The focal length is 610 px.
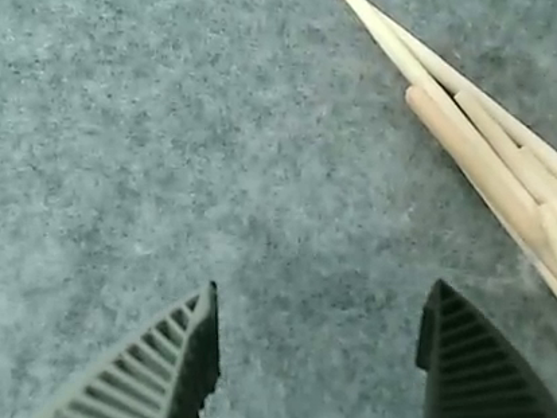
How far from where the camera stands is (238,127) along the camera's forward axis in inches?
6.81

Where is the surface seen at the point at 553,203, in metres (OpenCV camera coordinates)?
(0.068, -0.001, 0.152)

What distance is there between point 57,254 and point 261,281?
0.179 ft

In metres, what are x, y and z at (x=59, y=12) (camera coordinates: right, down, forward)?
(-0.062, -0.056, 0.174)

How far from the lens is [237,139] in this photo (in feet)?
0.565

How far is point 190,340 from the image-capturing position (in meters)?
0.109

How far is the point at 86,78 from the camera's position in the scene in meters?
0.172

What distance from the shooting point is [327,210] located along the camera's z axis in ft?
0.555

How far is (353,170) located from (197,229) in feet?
0.153

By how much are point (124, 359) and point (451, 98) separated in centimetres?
10.7

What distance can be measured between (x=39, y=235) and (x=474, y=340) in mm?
113

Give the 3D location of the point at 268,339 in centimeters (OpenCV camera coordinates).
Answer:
(-0.3, 3.5, 16.2)

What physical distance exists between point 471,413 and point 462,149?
82 millimetres

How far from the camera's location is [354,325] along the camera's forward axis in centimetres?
16.4

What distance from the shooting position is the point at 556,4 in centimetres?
19.2

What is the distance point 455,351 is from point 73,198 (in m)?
0.108

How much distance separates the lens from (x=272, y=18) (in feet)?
0.594

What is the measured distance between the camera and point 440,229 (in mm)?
169
